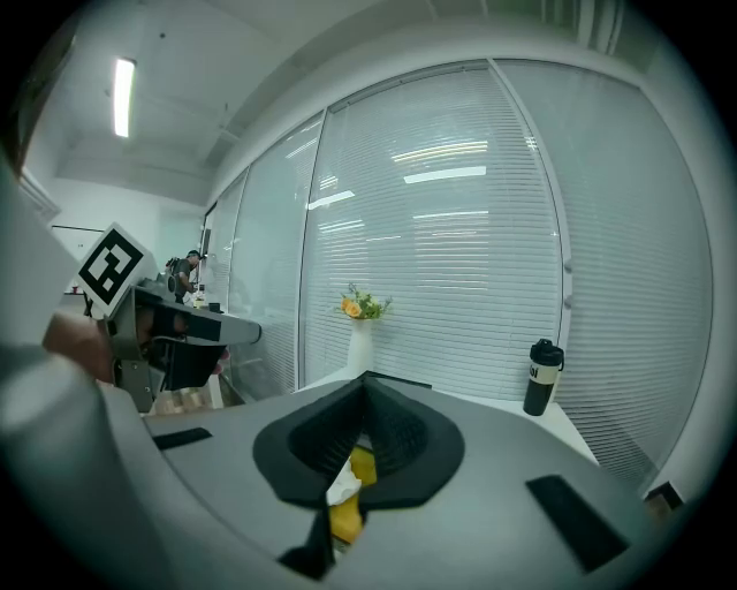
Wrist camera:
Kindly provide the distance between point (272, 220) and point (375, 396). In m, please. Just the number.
1.290
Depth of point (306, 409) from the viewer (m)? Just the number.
0.062
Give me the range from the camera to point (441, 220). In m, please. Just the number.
0.567
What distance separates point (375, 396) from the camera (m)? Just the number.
0.085
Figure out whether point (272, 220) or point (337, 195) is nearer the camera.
point (337, 195)
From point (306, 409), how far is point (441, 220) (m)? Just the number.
0.652
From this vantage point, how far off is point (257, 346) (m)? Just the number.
1.106
